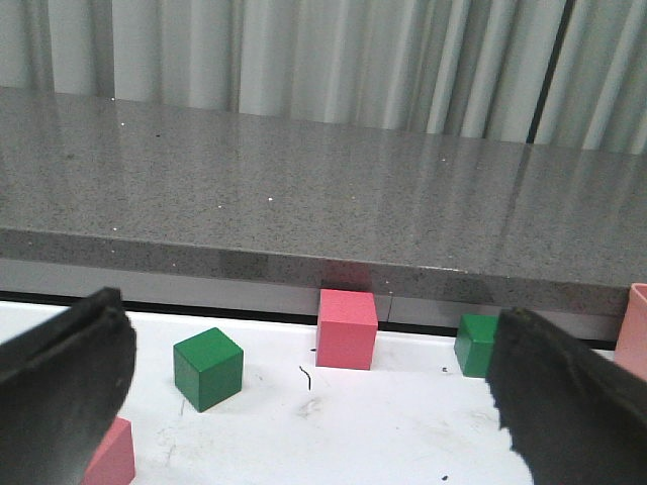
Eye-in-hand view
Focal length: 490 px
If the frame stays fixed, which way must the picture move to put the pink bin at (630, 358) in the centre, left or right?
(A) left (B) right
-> (A)
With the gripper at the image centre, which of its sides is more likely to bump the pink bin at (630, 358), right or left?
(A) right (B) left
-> (A)
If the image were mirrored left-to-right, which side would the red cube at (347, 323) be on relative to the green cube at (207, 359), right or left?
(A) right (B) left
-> (B)
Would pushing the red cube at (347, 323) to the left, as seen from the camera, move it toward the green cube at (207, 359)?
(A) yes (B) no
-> (A)
